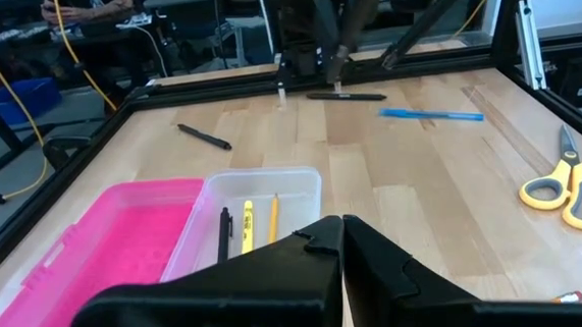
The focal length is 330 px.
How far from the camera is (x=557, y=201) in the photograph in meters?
0.317

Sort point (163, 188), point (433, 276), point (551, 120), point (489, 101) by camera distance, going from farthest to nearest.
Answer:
1. point (489, 101)
2. point (551, 120)
3. point (163, 188)
4. point (433, 276)

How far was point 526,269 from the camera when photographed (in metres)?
0.273

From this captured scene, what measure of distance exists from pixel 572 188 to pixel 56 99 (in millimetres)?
3499

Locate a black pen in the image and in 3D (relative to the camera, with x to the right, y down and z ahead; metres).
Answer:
(224, 232), at (-0.070, 0.074, 0.350)

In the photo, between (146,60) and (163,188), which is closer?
(163,188)

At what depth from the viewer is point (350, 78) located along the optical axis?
0.623m

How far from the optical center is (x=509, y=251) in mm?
291

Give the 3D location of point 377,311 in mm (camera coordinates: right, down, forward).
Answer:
(18, 31, 67)

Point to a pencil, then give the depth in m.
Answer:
(274, 219), 0.360 m

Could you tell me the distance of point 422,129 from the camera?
0.471 metres

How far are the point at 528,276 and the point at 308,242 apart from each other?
284 millimetres

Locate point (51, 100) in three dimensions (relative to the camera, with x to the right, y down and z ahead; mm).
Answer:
(-2017, -531, 2853)

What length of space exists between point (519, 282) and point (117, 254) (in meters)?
0.391

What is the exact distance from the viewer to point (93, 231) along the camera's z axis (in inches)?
14.76

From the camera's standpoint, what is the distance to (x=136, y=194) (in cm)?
41.5

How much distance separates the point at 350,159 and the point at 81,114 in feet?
9.284

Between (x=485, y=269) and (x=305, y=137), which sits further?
(x=305, y=137)

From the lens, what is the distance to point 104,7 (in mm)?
1614
